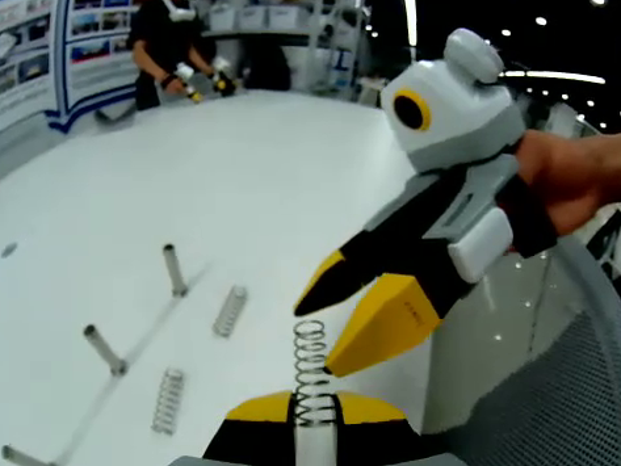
Find the real distance, not the image one, between the spot at [210, 134] and the spot at [292, 125]. Answer: around 10.4 inches
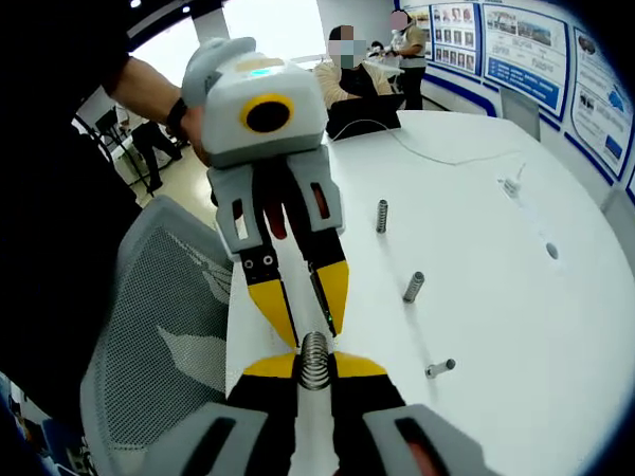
Find the real distance, not the image one, between the spot at [322, 132] and the spot at [463, 140]. Answer: around 24.8 inches
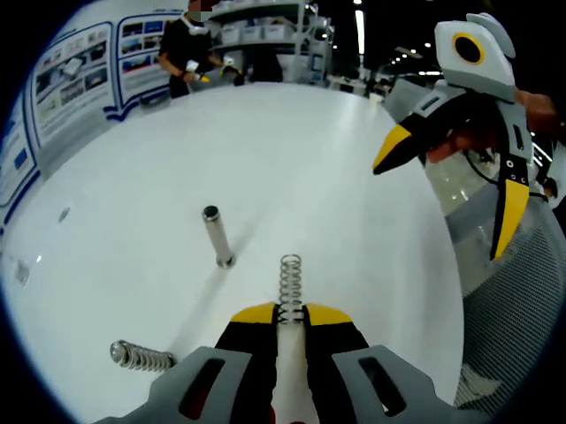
Find the real distance, not the image one, between the spot at [188, 155] and the spring @ [289, 281]. Answer: around 10.3 inches
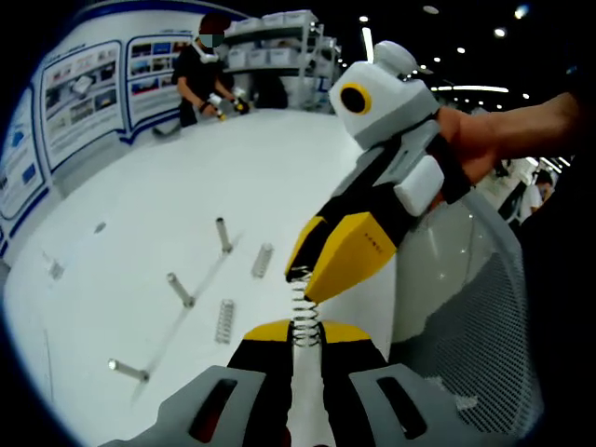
Find the real distance, not the image one, between the spot at [204, 126] and the spot at [200, 348]. Answer: around 47.6 inches
